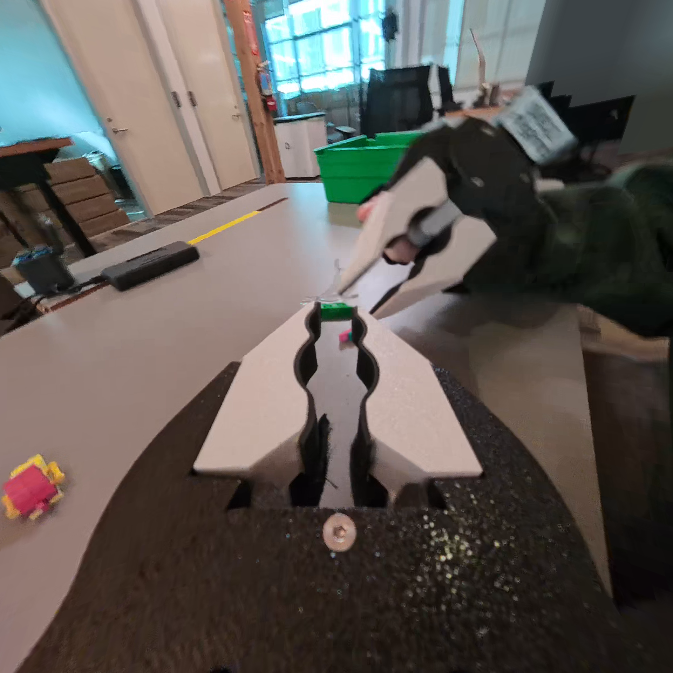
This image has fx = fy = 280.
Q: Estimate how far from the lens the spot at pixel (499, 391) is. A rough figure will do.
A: 20 centimeters
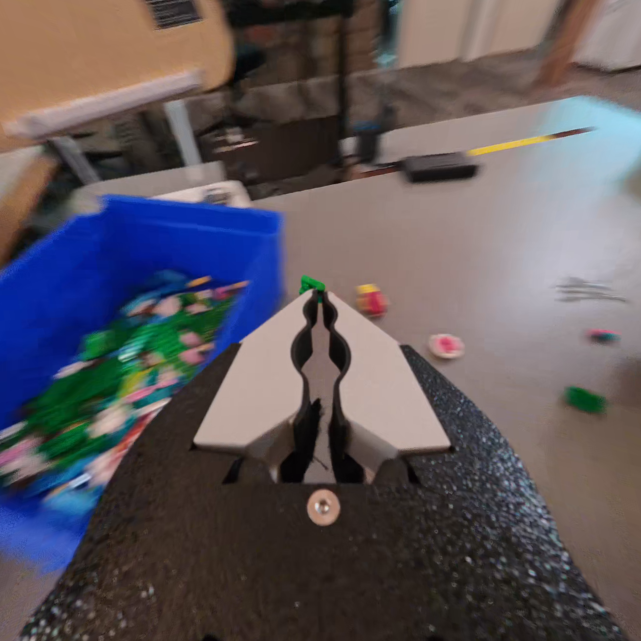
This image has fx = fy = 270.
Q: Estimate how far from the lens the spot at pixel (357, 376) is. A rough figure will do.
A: 8 centimeters
